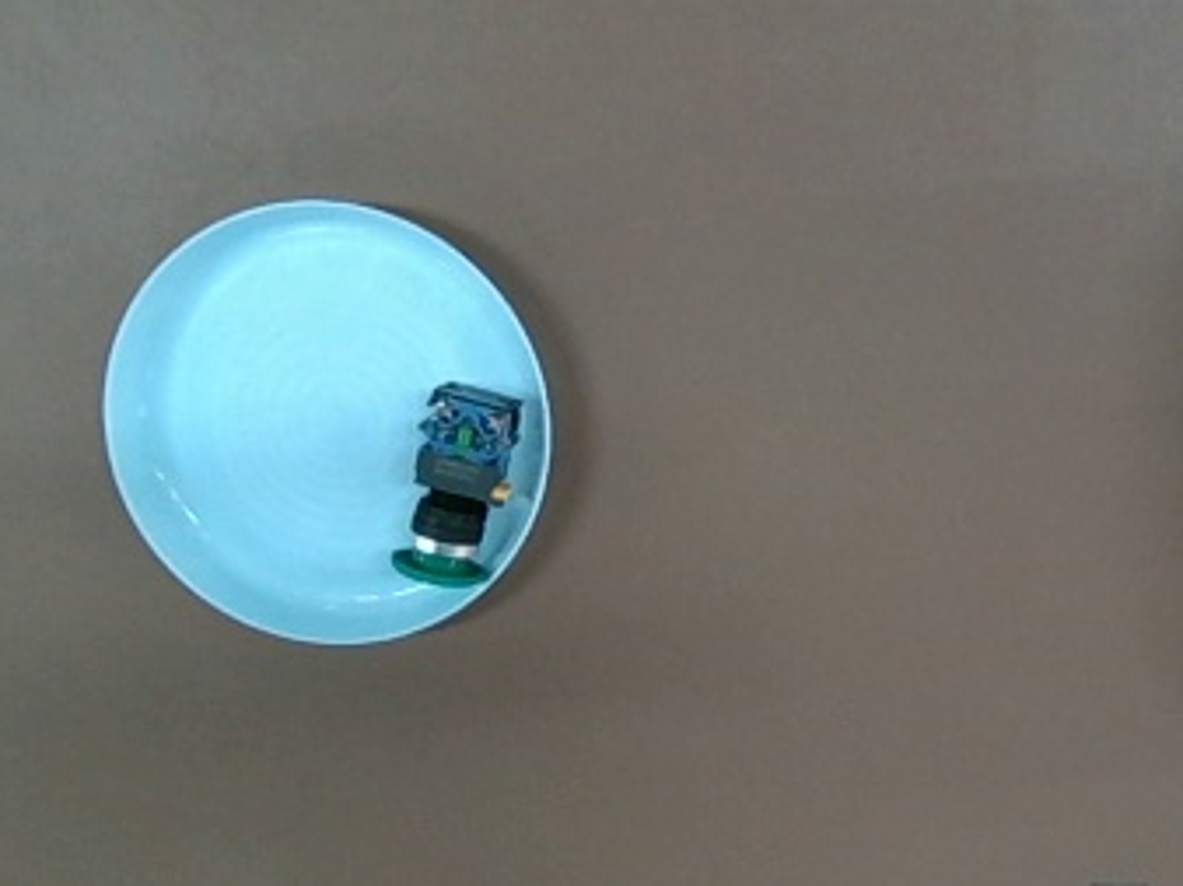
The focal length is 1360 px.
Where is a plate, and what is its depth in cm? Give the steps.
Location: (285, 351)
Endpoints: (106, 421), (547, 421)
Apparent size = 547 - 106 = 441 px
Actual size ≈ 18.3 cm
Distance = focal length · actual size / apparent size = 1360 · 18.3 / 441 = 56.4 cm
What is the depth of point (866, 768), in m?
0.589
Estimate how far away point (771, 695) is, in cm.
58.5
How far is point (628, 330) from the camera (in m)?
0.561
